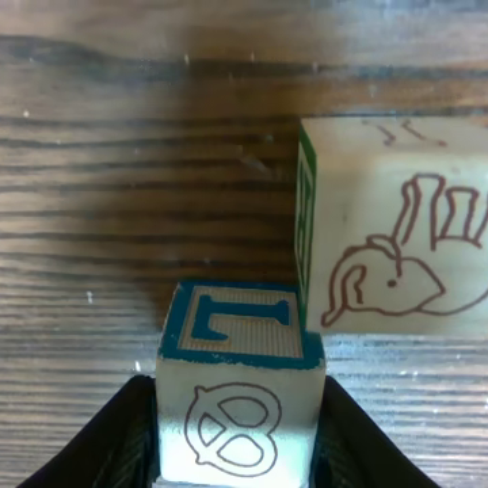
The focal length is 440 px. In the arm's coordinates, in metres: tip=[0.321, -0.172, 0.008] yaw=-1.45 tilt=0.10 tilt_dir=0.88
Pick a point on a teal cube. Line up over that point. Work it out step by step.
Teal cube: pixel (241, 326)
Spot straight below the gripper: (218, 400)
Error right in the image ≈ 0.005 m
Error up in the image ≈ 0.021 m
Image right, in the arm's axes = (cos(yaw), sin(yaw)) = (cos(-1.45), sin(-1.45)) = (0.121, -0.993)
Image up, in the arm's axes = (-sin(yaw), cos(yaw)) = (0.993, 0.121)
Move = error right * image right + error up * image up = 0.005 * (0.121, -0.993) + 0.021 * (0.993, 0.121) = (0.021, -0.002) m
Goal = tip + move = (0.321, -0.172) + (0.021, -0.002) = (0.342, -0.174) m
Distance to move = sqrt(0.021^2 + (-0.002)^2) = 0.021 m
Lined up before the move (within 0.02 m)? 0.021 >= 0.02, so no
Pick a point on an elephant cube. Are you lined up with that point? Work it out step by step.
Elephant cube: pixel (418, 222)
Spot straight below the gripper: (218, 400)
Error right in the image ≈ 0.029 m
Error up in the image ≈ 0.047 m
Image right, in the arm's axes = (cos(yaw), sin(yaw)) = (cos(-1.45), sin(-1.45)) = (0.121, -0.993)
Image up, in the arm's axes = (-sin(yaw), cos(yaw)) = (0.993, 0.121)
Move = error right * image right + error up * image up = 0.029 * (0.121, -0.993) + 0.047 * (0.993, 0.121) = (0.050, -0.023) m
Goal = tip + move = (0.321, -0.172) + (0.050, -0.023) = (0.371, -0.195) m
Distance to move = sqrt(0.050^2 + (-0.023)^2) = 0.055 m
Lined up (within 0.02 m)? 0.055 >= 0.02, so no
